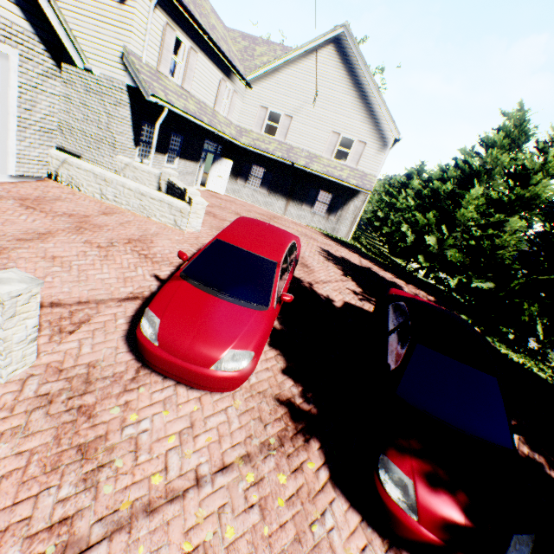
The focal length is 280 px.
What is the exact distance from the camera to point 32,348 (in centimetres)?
368

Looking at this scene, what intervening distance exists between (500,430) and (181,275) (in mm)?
5145

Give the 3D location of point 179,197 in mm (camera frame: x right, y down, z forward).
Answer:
(-3312, -2694, 9422)

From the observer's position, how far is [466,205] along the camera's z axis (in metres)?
18.1

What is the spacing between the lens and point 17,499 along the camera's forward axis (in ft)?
8.70

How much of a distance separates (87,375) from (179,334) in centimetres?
142

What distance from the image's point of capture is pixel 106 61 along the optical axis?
31.8 feet

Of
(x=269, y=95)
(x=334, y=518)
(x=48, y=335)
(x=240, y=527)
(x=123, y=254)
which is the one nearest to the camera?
(x=240, y=527)

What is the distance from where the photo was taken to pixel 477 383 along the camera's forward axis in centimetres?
406

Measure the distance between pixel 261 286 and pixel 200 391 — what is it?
6.26 feet

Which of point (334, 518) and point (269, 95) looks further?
point (269, 95)

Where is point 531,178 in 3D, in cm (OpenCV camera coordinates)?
(1197, -461, 1301)

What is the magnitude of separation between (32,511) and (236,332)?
2653 millimetres

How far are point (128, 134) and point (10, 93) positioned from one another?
406 centimetres

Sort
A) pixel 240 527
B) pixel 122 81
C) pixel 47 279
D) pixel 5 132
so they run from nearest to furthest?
pixel 240 527 < pixel 47 279 < pixel 5 132 < pixel 122 81

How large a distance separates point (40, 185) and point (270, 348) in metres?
8.36

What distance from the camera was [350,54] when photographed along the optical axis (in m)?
16.3

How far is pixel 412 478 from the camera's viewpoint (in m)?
3.12

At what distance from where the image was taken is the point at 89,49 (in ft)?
31.8

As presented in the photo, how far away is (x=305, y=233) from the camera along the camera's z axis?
1480 cm

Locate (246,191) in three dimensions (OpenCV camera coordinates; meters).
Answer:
(-2.20, -6.11, 19.84)

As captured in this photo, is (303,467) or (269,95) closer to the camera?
(303,467)

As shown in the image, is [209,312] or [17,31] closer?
[209,312]
